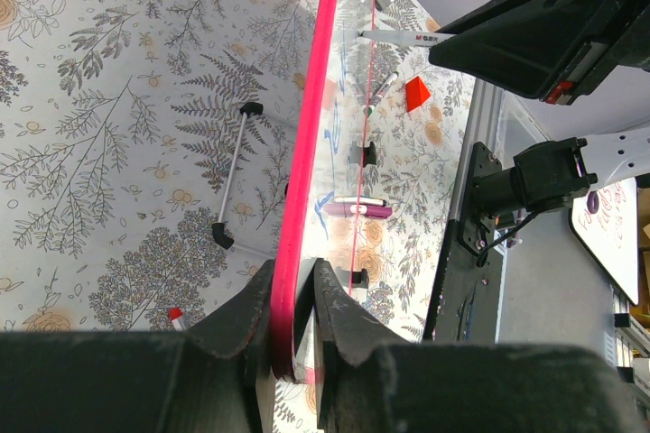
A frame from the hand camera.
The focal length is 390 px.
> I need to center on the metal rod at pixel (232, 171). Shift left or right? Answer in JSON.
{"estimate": "left"}
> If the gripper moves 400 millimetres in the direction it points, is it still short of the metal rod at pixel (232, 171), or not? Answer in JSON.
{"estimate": false}
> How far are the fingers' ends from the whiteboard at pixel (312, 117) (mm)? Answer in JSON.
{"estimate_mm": 60}
